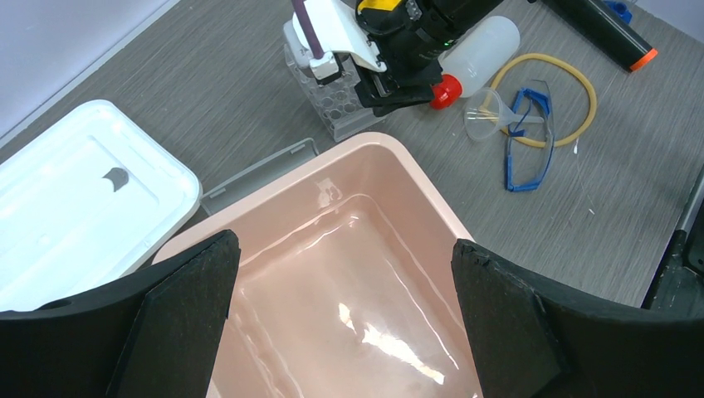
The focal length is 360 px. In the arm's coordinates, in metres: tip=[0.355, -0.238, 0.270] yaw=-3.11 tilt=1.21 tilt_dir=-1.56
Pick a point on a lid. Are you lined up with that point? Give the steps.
Lid: pixel (443, 103)
Going straight down, the gripper lands at: (336, 294)
Offset right in the image ≈ 0.126 m
Offset up in the image ≈ 0.222 m
Image right, in the arm's axes = (cos(yaw), sin(yaw)) = (cos(-3.11), sin(-3.11)) = (-1.000, -0.032)
Image up, in the arm's axes = (-sin(yaw), cos(yaw)) = (0.032, -1.000)
Move = offset right * image right + offset up * image up = 0.126 * (-1.000, -0.032) + 0.222 * (0.032, -1.000) = (-0.119, -0.226) m
New position = tip + move = (0.355, -0.238) + (-0.119, -0.226) = (0.236, -0.464) m
Length of the move = sqrt((-0.119)^2 + (-0.226)^2) = 0.255 m
Lined up (within 0.02 m)? 0.255 >= 0.02, so no
